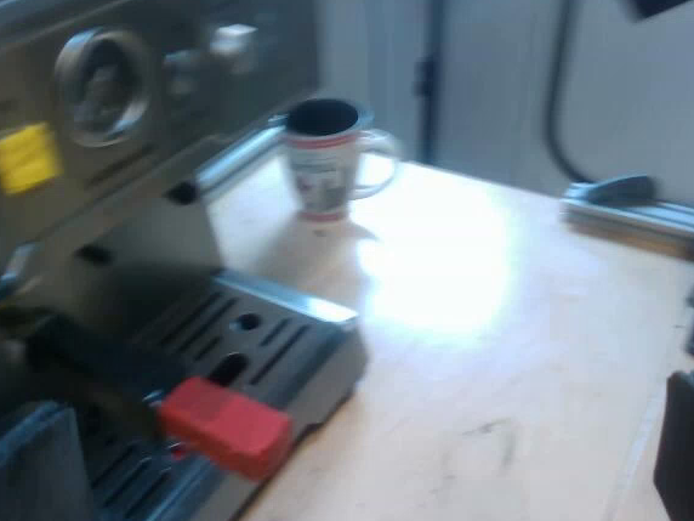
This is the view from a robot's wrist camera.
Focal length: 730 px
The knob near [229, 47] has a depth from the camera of 33 centimetres.
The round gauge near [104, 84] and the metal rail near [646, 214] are 53 centimetres apart.
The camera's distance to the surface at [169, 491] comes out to 40 centimetres.
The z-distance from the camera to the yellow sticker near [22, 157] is 26 centimetres.
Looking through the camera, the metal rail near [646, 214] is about 67 centimetres away.
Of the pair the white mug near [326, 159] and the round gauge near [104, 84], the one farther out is the white mug.
